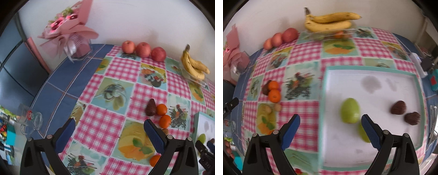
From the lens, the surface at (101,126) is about 22.0 cm away.
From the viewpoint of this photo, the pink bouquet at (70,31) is 20.4 cm away.
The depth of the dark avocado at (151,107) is 19.8 cm.
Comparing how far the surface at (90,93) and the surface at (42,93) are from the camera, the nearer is the surface at (90,93).
